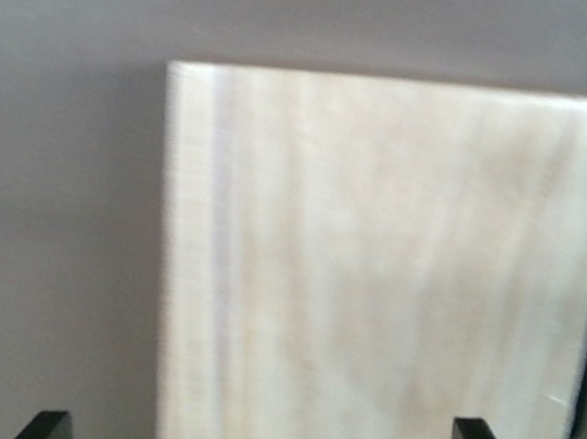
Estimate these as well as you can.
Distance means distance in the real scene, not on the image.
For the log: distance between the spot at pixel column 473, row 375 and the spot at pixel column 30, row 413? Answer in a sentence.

The spot at pixel column 30, row 413 lies at a distance from the spot at pixel column 473, row 375 of about 46.6 centimeters.

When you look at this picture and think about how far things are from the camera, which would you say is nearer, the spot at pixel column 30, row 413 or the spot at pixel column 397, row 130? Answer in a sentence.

Of the spot at pixel column 30, row 413 and the spot at pixel column 397, row 130, the camera is closer to the spot at pixel column 397, row 130.

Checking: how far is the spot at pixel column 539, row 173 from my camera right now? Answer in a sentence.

From where the picture was taken, the spot at pixel column 539, row 173 is about 36.1 centimeters away.

